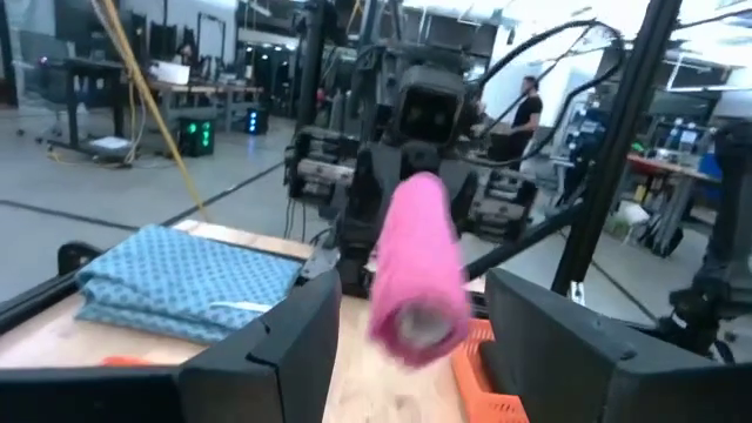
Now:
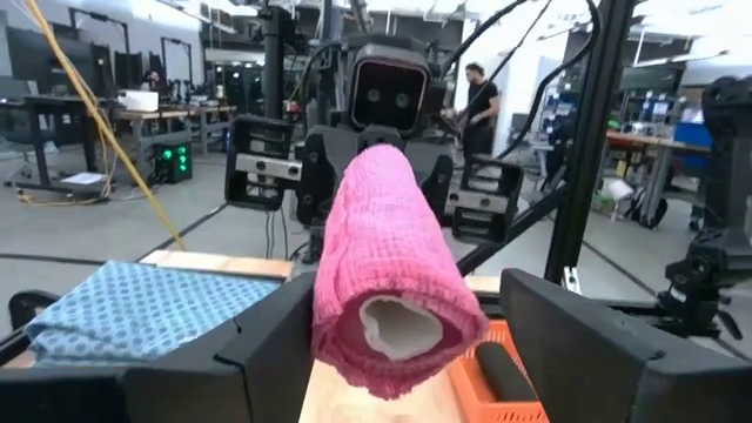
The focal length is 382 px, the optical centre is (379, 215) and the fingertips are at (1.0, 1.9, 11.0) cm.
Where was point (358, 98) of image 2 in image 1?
[403, 116]
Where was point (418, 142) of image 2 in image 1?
[452, 159]
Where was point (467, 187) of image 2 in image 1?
[489, 195]
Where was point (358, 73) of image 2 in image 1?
[405, 95]
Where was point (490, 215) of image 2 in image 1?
[507, 220]
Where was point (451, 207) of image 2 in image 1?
[474, 212]
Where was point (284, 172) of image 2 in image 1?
[337, 176]
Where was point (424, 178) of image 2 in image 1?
[454, 194]
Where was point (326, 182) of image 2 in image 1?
[372, 191]
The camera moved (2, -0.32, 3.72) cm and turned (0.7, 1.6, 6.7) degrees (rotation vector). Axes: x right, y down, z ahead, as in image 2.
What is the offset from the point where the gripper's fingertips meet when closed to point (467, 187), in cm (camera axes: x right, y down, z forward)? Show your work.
In image 1: (489, 195)
Lens distortion: small
With the camera's turn undone = (489, 195) rotated by (-0.7, -1.6, -6.7) degrees = (475, 188)
Parallax in x = 475 - 467 = 8 px, too small to triangulate
Depth ~ 25.7 cm
Right of the camera = (x - centre x) * depth / focal length = (467 - 379) * 25.7 / 382 = 5.9 cm
Down from the camera = (y - centre y) * depth / focal length = (187 - 215) * 25.7 / 382 = -1.9 cm
From the fingertips = (right, down, depth) - fingertips = (5.9, -1.9, 25.7) - (1.0, 1.9, 11.0) = (4.9, -3.8, 14.7) cm
Between the fingers? no
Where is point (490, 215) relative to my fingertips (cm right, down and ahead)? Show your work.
In image 1: (507, 220)
Lens distortion: small, but the point shifts too little to triangulate reliably
Depth ~ 25.9 cm
Right of the camera = (x - centre x) * depth / focal length = (490 - 379) * 25.9 / 382 = 7.5 cm
Down from the camera = (y - centre y) * depth / focal length = (215 - 215) * 25.9 / 382 = 0.0 cm
From the fingertips = (right, down, depth) - fingertips = (7.5, 0.0, 25.9) - (1.0, 1.9, 11.0) = (6.5, -1.9, 14.9) cm
Between the fingers? no
